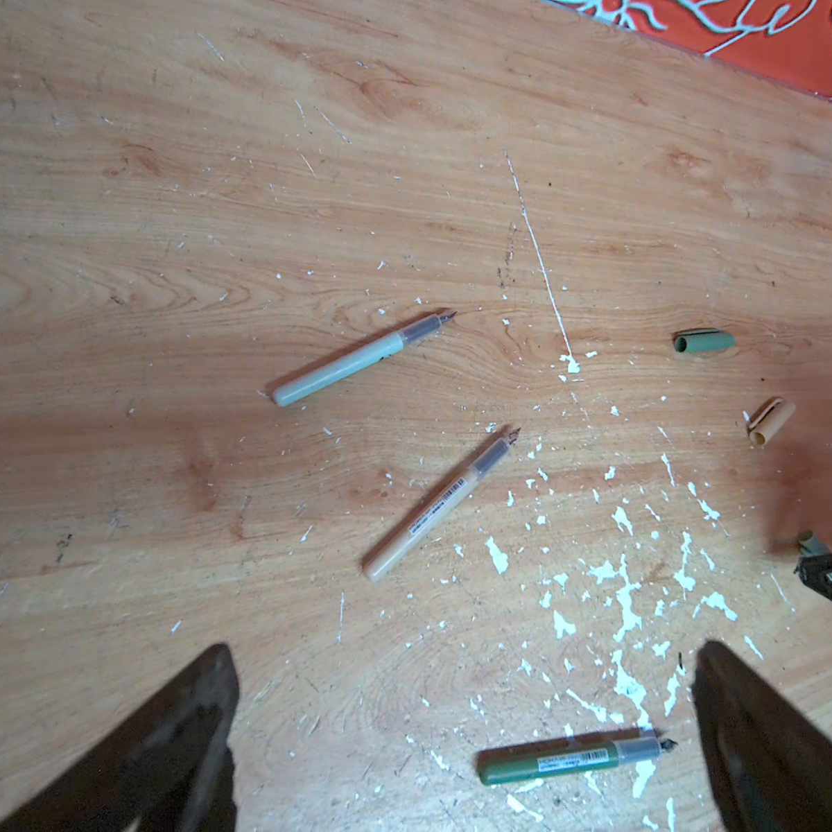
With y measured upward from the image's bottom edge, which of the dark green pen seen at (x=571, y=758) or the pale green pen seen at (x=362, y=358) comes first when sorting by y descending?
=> the pale green pen
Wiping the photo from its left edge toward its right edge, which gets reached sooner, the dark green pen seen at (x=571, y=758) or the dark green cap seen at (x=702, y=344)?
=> the dark green pen
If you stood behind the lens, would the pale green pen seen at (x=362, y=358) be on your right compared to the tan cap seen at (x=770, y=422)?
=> no
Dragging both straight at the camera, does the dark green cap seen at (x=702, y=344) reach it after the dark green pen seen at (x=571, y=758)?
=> yes
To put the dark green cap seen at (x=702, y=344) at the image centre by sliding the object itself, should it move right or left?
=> left
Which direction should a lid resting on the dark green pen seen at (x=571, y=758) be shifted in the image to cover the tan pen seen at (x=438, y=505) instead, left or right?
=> left
